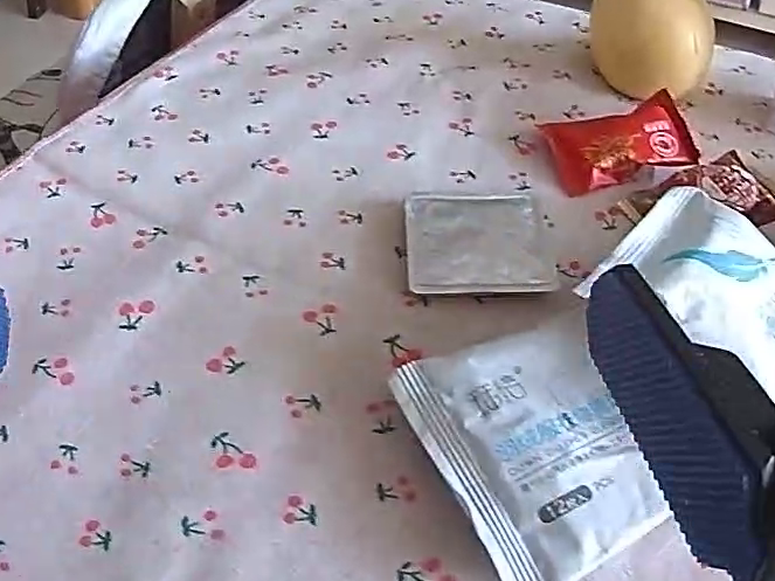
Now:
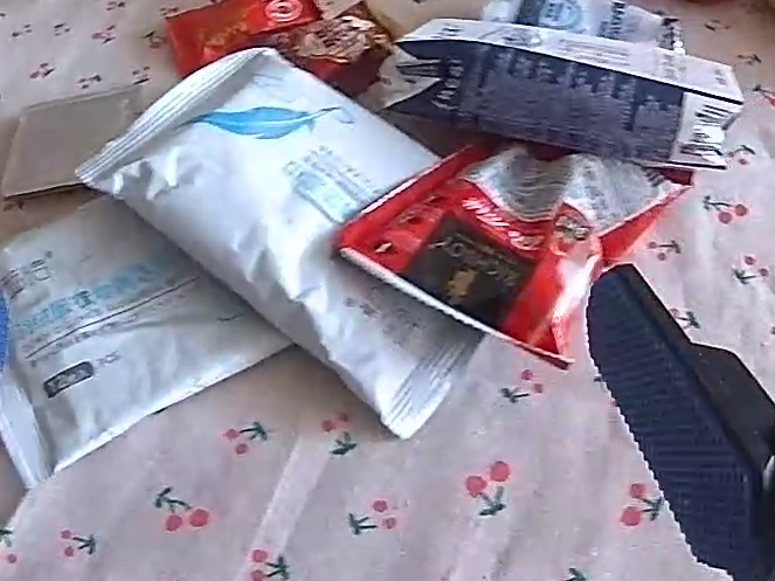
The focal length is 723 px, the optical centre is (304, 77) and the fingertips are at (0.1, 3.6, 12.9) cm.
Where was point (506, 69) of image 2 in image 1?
out of view
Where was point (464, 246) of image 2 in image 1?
out of view
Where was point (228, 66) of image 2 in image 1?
[676, 201]
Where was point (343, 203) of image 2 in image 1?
out of view
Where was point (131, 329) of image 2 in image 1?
[618, 452]
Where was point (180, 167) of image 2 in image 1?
[687, 302]
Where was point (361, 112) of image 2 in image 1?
out of view
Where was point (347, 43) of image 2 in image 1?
[744, 193]
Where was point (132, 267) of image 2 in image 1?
[602, 389]
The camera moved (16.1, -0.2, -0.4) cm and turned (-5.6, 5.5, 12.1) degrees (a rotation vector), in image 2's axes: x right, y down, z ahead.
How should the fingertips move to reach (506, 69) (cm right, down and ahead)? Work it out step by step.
Match in image 1: out of view, so can't triangulate
Estimated depth ≈ 23.8 cm
Right of the camera ≈ 6.9 cm
Down from the camera ≈ -0.3 cm
Offset = (right, down, depth) − fingertips = (6.9, -0.3, 23.8) − (0.1, 3.6, 12.9) = (6.8, -3.9, 10.9) cm
Would the fingertips close on that exact spot? no
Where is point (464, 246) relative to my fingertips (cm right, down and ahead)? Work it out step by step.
Match in image 1: out of view, so can't triangulate
Estimated depth ≈ 21.0 cm
Right of the camera ≈ 4.8 cm
Down from the camera ≈ 5.1 cm
Offset = (right, down, depth) − fingertips = (4.8, 5.1, 21.0) − (0.1, 3.6, 12.9) = (4.7, 1.5, 8.1) cm
Would the fingertips close on that exact spot? no
